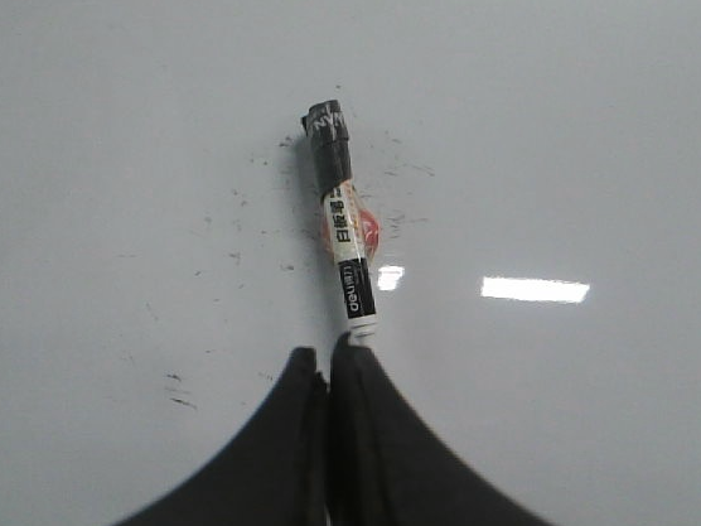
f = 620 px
the marker located at column 349, row 260 range from camera:
0.297 m.
distance camera to the board located at column 561, row 128:
0.335 m.
the surface at column 233, row 212 z-depth:
0.324 m.
the board located at column 561, row 128 to the marker located at column 349, row 260 straight line:
0.140 m.
Distance (the surface at column 607, row 404, the surface at column 255, row 437):
0.286 m.
the surface at column 566, row 492 depth value:
0.322 m.
